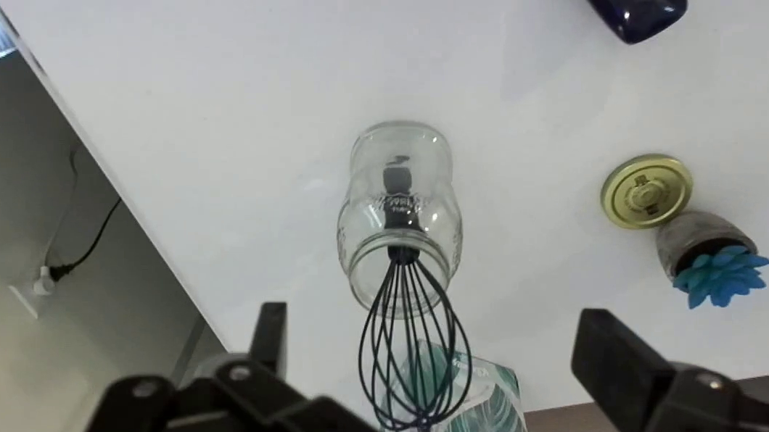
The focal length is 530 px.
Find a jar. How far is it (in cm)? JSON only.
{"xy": [400, 211], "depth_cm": 33.8}
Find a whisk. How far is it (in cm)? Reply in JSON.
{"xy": [393, 312], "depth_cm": 33.2}
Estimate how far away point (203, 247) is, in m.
0.543
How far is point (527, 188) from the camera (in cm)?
45.7
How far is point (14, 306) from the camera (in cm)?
84.6
